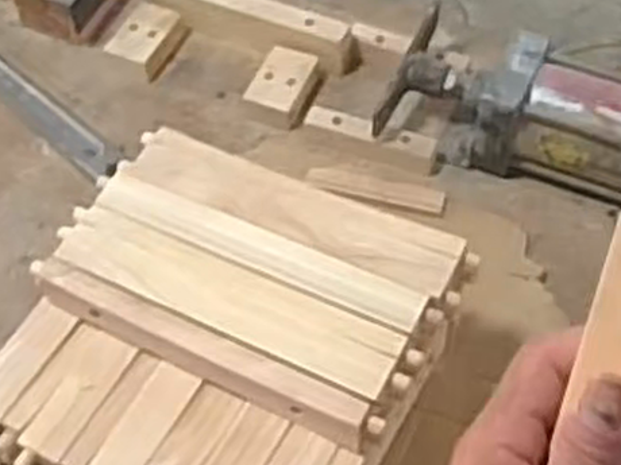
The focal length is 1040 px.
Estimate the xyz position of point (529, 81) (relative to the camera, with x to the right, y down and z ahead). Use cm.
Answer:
(19.0, -13.1, 89.8)

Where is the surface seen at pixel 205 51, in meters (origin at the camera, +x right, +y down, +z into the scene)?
(-0.108, -0.186, 1.071)

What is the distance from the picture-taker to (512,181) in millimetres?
957

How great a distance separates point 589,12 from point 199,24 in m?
1.437

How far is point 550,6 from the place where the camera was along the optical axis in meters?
2.295

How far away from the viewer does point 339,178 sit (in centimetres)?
95.5

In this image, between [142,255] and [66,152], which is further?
[66,152]

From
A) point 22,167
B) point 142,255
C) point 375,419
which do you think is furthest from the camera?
point 22,167

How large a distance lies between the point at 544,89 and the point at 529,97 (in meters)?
0.018

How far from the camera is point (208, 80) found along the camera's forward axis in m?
1.053

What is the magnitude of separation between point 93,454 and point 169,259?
142 mm

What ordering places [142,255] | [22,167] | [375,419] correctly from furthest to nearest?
[22,167] > [142,255] > [375,419]

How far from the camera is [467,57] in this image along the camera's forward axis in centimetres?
101.4

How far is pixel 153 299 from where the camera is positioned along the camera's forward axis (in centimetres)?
71.5

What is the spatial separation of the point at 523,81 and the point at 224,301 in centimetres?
34.8

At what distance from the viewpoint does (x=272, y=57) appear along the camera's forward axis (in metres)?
1.021

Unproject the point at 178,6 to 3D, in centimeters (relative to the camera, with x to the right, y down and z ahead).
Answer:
(-13.3, -23.0, 105.7)

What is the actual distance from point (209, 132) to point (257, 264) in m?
0.287

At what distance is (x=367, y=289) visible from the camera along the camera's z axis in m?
0.704

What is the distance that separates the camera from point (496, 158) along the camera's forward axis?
0.942m

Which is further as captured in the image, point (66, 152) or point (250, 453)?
point (66, 152)

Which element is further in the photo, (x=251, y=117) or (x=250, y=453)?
(x=251, y=117)

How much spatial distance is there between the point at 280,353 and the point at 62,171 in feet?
1.226
